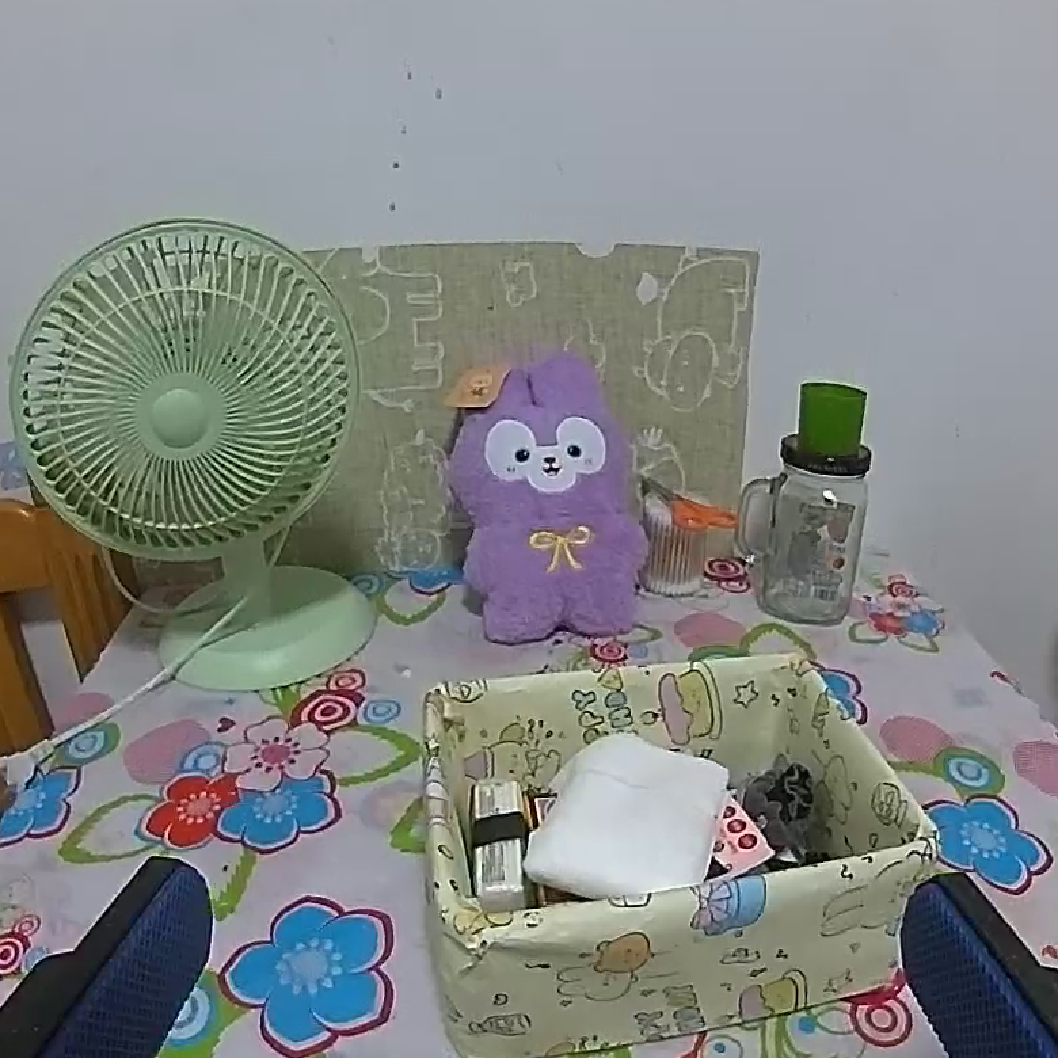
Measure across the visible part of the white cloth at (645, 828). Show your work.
Actual size ≈ 6.8 cm
Edges: (557, 799), (712, 851)
Size in the image = √((712 - 557)² + (851 - 799)²) = 163 px
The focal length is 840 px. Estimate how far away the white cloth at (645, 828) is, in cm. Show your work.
Depth = focal length × actual size / size in the image = 840 × 6.8 / 163 = 35.0 cm
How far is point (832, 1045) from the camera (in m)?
0.319
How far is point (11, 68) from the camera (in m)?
0.471
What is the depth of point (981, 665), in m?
0.594
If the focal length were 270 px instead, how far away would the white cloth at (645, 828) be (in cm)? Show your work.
Depth = focal length × actual size / size in the image = 270 × 6.8 / 163 = 11.3 cm
